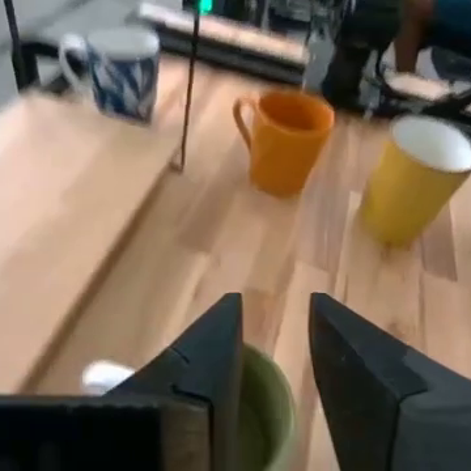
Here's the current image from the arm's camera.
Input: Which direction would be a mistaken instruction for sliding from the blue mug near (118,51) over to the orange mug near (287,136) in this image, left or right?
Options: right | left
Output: left
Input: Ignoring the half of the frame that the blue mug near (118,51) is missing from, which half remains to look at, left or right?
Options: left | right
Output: left
